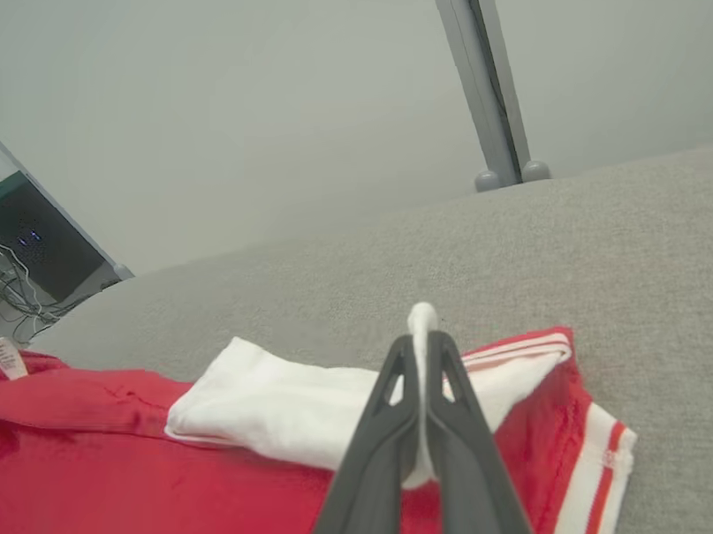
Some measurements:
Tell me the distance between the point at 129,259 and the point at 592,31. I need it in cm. Somewhere around 113.9 centimetres.
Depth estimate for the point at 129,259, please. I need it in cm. The camera is 119.8 centimetres from the point at 129,259.
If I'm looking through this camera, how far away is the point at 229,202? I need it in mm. Looks like 937 millimetres.
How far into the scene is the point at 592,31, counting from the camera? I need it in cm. The camera is 51.3 centimetres from the point at 592,31.
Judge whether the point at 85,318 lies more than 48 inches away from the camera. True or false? false
